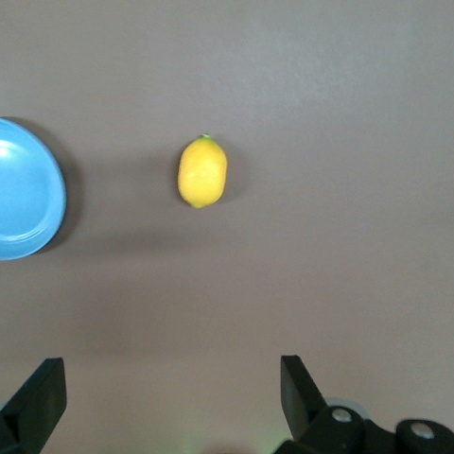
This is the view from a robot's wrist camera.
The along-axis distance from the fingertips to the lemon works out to 12 inches.
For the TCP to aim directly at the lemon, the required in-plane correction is 1 inch to the right and 4 inches up.
